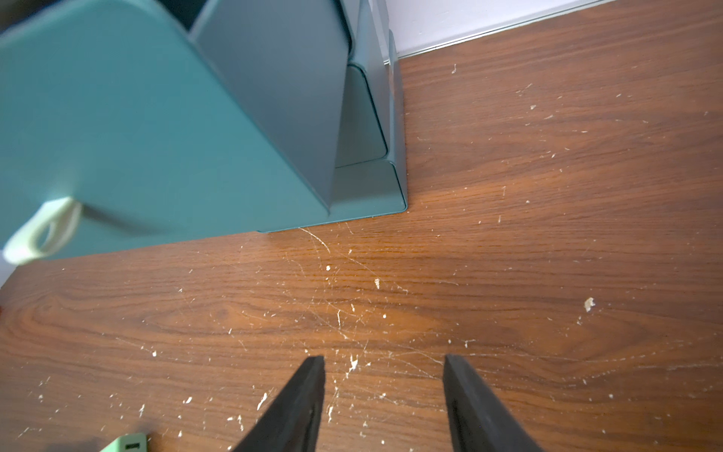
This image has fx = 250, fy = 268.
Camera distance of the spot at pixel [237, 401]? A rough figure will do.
9 in
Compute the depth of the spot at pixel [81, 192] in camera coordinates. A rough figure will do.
3 in
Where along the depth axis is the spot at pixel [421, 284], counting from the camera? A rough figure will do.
9 in
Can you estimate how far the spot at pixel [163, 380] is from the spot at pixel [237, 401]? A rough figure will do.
4 in
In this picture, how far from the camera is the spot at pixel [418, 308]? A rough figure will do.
9 in
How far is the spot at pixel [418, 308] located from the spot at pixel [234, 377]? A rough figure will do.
7 in
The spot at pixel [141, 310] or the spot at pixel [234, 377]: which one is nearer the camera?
The spot at pixel [234, 377]
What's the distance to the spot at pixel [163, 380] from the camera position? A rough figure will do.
11 in
